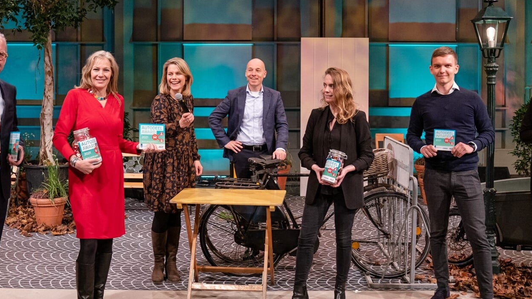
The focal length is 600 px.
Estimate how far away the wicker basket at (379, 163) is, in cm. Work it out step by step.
Endpoints: (378, 148), (378, 177)
True size ≈ 22.9 cm
Size in pixels = 177 − 148 = 29 px
Depth = focal length × true size ÷ size in pixels = 600 × 22.9 ÷ 29 = 473.8 cm
